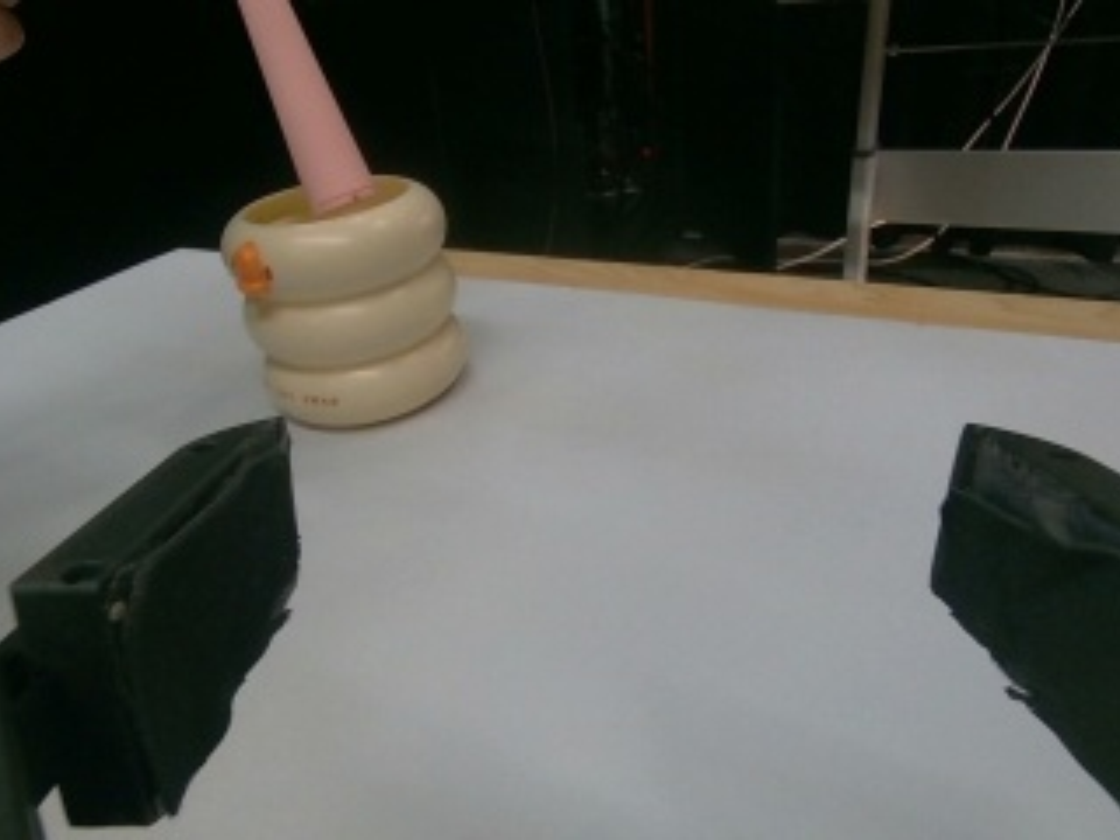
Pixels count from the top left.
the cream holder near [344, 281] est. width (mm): 93
